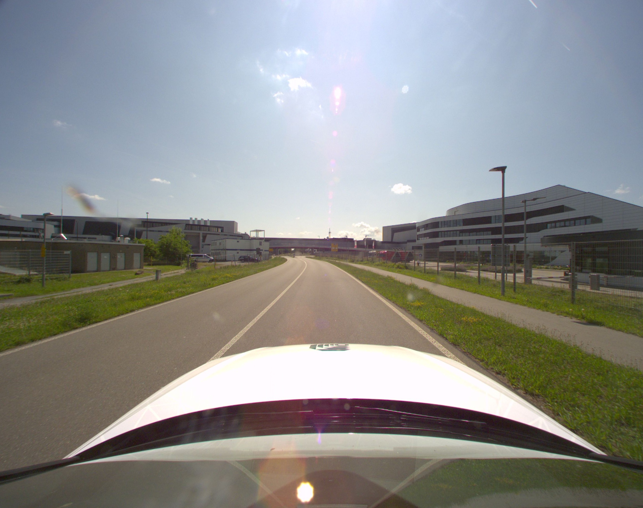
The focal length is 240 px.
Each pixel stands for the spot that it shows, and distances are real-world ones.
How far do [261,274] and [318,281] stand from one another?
25.1ft

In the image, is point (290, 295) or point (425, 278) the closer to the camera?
point (290, 295)

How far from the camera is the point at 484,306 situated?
24.4 feet

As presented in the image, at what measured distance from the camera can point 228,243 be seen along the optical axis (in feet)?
195

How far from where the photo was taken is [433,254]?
19088mm

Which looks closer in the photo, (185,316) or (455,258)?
(185,316)

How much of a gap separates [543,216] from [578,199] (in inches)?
390

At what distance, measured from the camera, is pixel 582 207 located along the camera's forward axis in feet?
202

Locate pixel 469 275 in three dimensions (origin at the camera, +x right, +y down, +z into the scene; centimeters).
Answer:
(948, 151, 1587)

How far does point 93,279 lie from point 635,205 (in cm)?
9280

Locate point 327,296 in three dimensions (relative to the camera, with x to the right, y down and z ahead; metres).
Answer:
(0.06, 1.54, 8.64)

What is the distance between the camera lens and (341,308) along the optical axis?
683cm

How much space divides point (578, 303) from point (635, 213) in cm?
7296

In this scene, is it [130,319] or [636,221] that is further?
[636,221]

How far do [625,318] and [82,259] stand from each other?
38.1 metres

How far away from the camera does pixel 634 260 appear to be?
253 inches

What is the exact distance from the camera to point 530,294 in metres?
9.94

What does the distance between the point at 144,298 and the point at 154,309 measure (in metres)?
1.74

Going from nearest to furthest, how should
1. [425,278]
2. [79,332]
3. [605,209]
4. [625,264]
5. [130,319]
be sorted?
[79,332]
[130,319]
[625,264]
[425,278]
[605,209]

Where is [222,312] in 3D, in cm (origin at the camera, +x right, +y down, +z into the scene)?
(-280, 159, 650)

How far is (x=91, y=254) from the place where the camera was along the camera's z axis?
25.9 m

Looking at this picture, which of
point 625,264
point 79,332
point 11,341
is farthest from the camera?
point 625,264

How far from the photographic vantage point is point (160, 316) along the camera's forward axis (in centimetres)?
610
